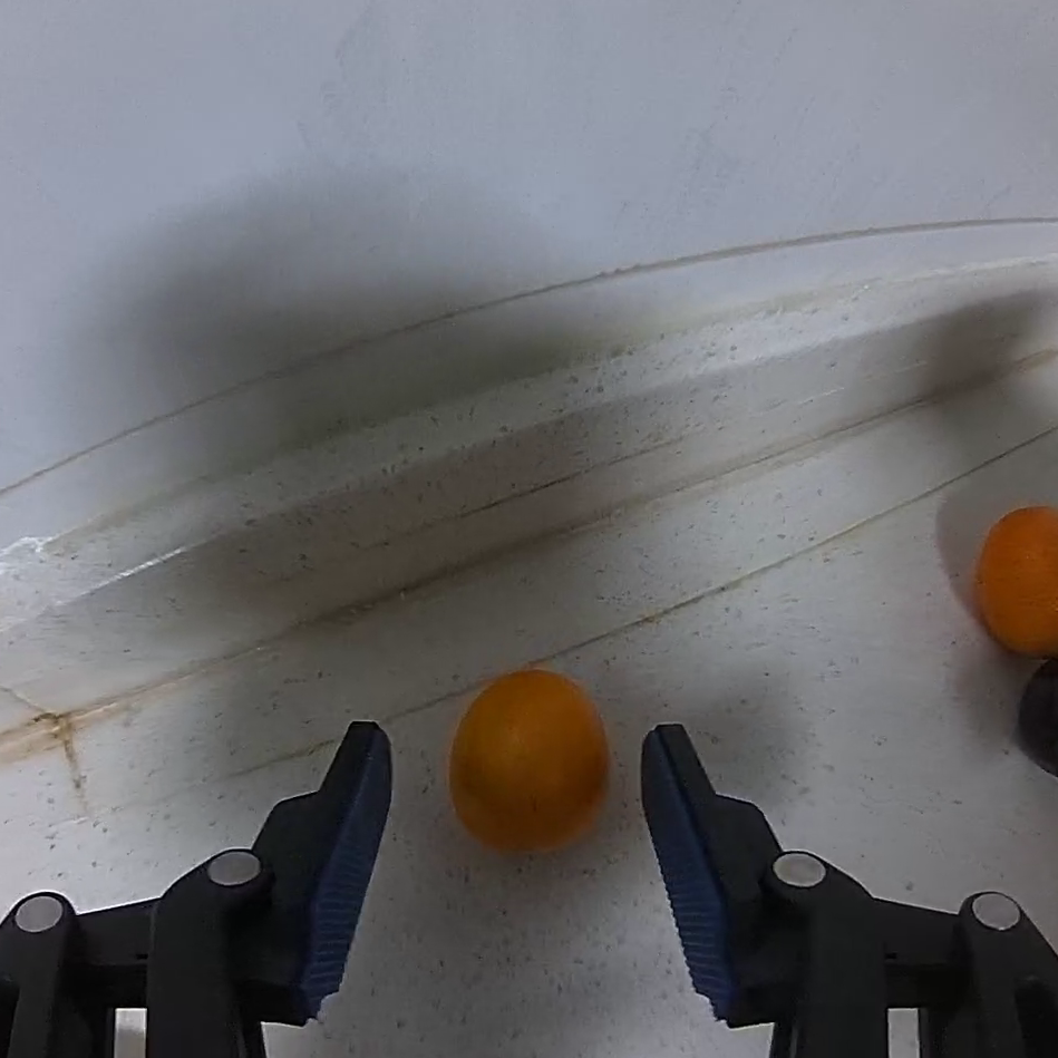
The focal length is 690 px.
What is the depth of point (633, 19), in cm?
7.5
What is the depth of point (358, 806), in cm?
9.5
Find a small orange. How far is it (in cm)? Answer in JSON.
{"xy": [530, 760], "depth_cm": 11.5}
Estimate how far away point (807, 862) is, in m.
0.08
